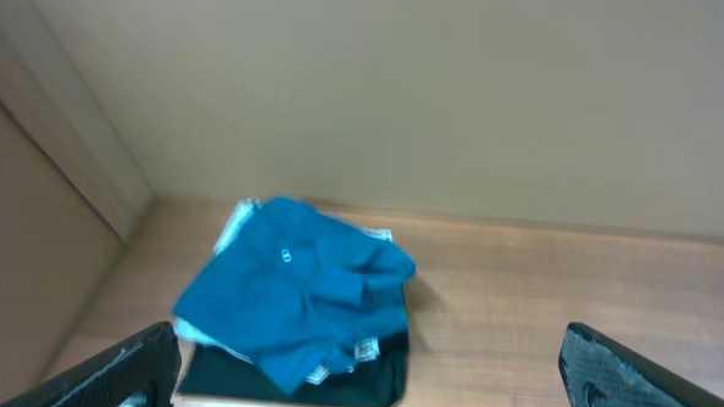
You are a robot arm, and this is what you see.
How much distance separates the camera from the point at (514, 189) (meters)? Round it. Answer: 0.62
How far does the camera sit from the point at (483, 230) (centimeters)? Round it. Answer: 68
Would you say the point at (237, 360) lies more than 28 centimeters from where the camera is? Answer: Yes
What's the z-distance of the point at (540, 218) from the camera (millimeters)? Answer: 665
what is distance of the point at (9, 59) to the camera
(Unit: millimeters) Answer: 488
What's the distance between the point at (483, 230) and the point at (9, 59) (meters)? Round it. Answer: 0.70
